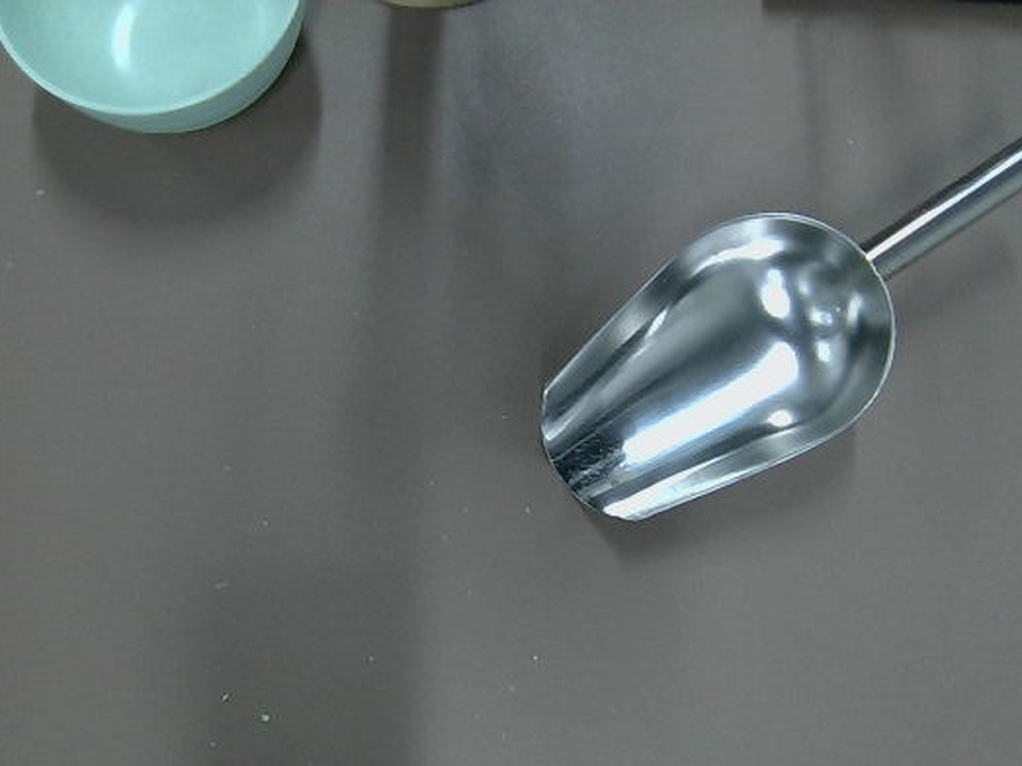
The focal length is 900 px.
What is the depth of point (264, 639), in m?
0.39
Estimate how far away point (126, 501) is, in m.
0.40
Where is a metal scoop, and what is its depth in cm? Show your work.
Position in the image: (751, 350)
Opposite edges: (771, 214), (867, 406)
Apparent span = sqrt((867 - 771)^2 + (406 - 214)^2) = 215 px
Physical span ≈ 8.7 cm
Depth = focal length * physical span / apparent span = 900 * 8.7 / 215 = 36.4 cm
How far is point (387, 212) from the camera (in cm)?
41.4
